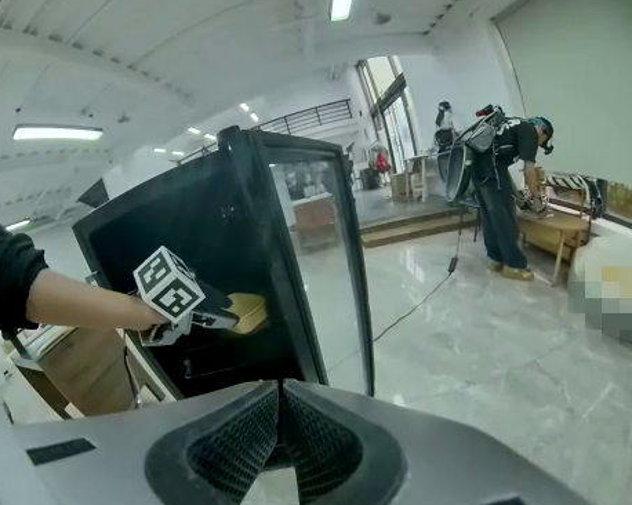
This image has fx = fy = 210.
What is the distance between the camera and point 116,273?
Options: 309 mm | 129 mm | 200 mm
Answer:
309 mm
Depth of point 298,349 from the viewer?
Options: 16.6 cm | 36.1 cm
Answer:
36.1 cm
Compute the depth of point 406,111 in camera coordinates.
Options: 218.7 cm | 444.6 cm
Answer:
444.6 cm
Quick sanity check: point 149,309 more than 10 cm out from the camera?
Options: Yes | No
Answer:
Yes
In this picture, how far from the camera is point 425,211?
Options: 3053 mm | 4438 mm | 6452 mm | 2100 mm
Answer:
3053 mm
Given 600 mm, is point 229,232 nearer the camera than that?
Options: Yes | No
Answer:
Yes
